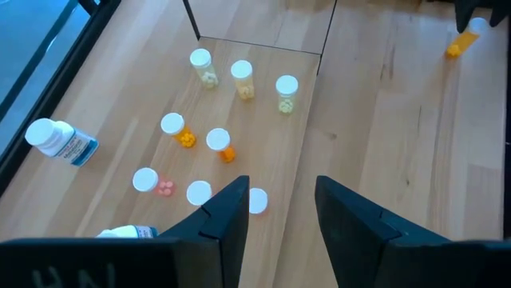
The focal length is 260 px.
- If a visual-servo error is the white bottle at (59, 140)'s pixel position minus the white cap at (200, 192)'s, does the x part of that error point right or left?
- Left.
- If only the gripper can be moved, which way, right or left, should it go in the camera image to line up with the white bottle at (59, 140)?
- Left.
